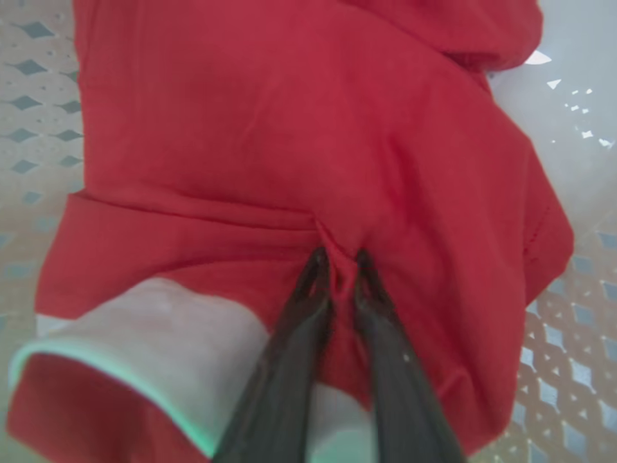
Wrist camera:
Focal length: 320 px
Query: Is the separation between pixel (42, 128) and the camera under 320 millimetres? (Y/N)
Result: Y.
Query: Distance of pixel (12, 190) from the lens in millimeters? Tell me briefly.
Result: 130 millimetres from the camera.
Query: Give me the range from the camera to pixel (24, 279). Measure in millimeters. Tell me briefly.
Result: Close to 126 millimetres.
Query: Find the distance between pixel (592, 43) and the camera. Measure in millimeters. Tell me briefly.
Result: It's about 114 millimetres away.
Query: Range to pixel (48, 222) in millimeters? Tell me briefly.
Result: Pixel (48, 222) sits about 141 millimetres away.
